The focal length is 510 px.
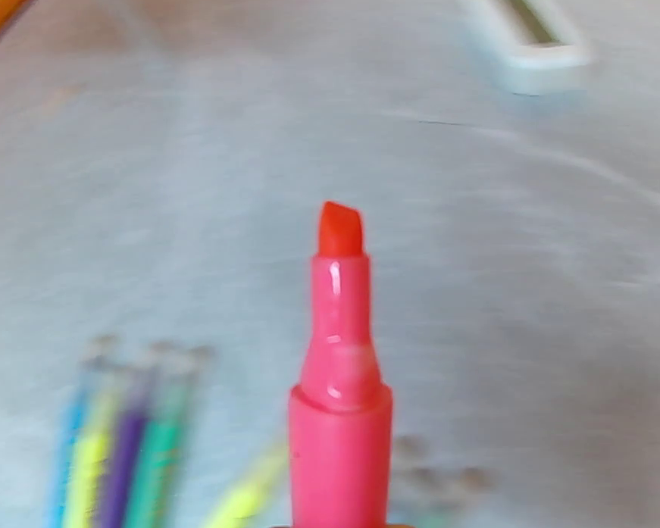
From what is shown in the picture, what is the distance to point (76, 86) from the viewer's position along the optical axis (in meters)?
0.384

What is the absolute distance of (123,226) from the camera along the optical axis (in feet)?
0.982

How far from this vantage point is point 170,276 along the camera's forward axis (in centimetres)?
27.5

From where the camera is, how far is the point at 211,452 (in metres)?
0.228

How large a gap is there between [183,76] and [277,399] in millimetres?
249

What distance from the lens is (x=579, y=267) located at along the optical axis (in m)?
0.226

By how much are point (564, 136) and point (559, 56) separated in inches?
1.90

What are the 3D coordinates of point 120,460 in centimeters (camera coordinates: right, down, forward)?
(-10.4, 9.7, 22.2)

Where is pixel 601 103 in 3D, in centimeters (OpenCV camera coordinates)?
(16.3, -9.8, 26.2)

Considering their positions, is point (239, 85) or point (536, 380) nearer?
point (536, 380)

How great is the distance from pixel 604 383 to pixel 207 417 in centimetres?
18.9

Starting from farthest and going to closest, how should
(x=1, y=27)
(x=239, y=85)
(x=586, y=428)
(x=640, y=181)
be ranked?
(x=1, y=27)
(x=239, y=85)
(x=640, y=181)
(x=586, y=428)

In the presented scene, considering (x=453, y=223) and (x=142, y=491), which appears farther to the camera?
(x=453, y=223)

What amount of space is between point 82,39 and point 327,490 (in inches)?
19.79

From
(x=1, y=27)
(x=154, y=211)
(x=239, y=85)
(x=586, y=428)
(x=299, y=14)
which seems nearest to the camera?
(x=586, y=428)

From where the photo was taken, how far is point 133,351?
0.260 m

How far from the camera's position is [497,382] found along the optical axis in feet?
0.701

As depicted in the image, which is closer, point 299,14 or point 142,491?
point 142,491

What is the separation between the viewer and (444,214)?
0.834 ft

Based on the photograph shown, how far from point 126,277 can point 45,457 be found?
11.9cm

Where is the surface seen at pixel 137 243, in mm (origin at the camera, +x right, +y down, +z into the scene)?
(-115, -13, 291)

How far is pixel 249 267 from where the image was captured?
26.6 cm

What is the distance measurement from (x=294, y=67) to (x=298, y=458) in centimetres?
30.4
